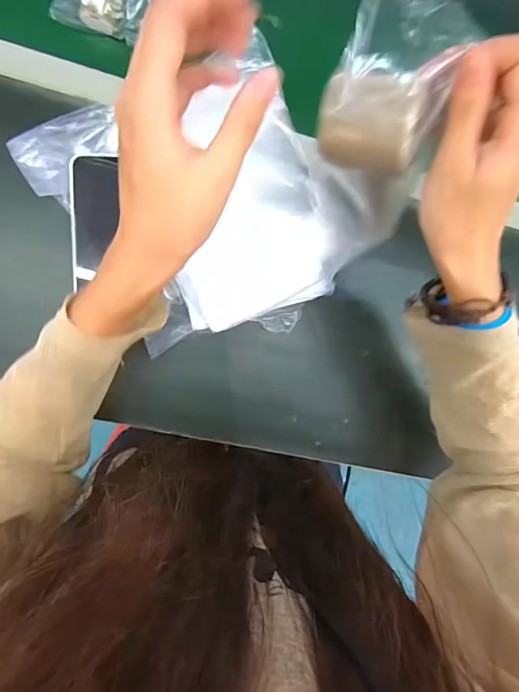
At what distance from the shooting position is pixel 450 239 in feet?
0.814

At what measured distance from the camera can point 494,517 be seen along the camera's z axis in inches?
12.44

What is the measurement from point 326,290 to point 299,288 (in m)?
0.029

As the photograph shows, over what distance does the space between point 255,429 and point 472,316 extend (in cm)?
24.3

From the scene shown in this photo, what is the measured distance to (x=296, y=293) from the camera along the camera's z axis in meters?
0.421

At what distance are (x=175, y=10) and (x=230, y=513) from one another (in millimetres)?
291

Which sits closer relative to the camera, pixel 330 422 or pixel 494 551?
pixel 494 551

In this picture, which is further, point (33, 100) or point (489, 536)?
point (33, 100)

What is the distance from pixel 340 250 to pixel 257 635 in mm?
331

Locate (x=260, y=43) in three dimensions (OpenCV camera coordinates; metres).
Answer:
(0.001, -0.278, 0.356)

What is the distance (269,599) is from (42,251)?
386mm

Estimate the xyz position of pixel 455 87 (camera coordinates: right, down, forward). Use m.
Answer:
(0.105, -0.139, 0.207)

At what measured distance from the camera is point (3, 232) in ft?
1.341

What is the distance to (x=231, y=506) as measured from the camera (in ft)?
0.978

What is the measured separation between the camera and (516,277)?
454 mm

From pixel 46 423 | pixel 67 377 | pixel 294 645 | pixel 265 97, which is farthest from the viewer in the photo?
pixel 46 423

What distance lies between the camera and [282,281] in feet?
1.393

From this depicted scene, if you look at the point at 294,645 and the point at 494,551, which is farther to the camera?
the point at 494,551

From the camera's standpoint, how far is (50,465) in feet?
1.010

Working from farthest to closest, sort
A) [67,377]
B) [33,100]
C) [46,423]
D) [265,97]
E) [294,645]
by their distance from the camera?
[33,100] > [46,423] > [67,377] > [294,645] > [265,97]

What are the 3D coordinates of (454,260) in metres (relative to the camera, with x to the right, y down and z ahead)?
(0.127, -0.056, 0.255)

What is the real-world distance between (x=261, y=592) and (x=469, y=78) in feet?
1.039

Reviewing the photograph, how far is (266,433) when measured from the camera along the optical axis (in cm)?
42.8
